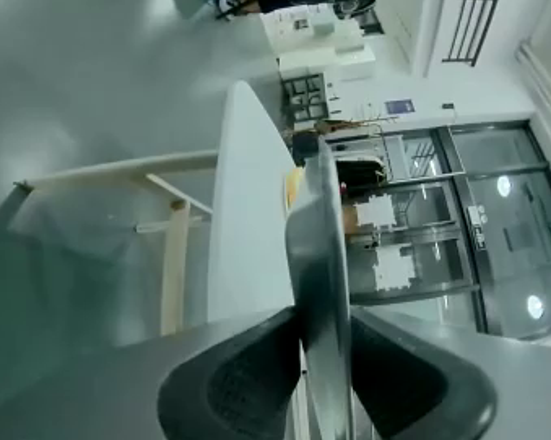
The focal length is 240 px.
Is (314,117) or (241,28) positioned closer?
(241,28)

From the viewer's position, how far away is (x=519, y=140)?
285.1 centimetres

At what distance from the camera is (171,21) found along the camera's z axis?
4.019ft

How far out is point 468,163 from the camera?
3.078 metres

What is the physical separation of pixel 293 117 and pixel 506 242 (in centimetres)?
379.4

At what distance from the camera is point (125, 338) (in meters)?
0.875

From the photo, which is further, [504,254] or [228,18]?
[504,254]

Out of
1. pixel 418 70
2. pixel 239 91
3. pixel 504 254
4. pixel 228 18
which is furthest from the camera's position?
pixel 418 70

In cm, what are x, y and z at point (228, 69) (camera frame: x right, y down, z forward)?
(-46.0, -133.0, 196.2)

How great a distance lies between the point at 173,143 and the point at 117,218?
552 millimetres

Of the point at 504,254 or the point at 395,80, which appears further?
the point at 395,80

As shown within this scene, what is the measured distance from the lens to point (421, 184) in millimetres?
3178

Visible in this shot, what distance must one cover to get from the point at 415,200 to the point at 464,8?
3130 millimetres

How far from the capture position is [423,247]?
292.7 cm

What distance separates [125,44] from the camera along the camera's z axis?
93.7 cm

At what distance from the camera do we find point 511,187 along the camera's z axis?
274.4cm

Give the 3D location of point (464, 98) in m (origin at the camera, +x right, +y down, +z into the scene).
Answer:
(3.061, -1.983, 2.993)

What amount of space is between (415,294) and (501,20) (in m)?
4.620

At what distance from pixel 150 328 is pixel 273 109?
9.808 ft

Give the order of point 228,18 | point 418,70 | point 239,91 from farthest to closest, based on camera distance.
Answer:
point 418,70
point 228,18
point 239,91

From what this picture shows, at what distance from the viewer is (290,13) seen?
161.61 inches

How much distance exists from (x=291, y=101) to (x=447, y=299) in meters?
3.722

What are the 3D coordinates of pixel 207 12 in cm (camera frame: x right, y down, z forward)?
(-62.8, -166.7, 160.2)
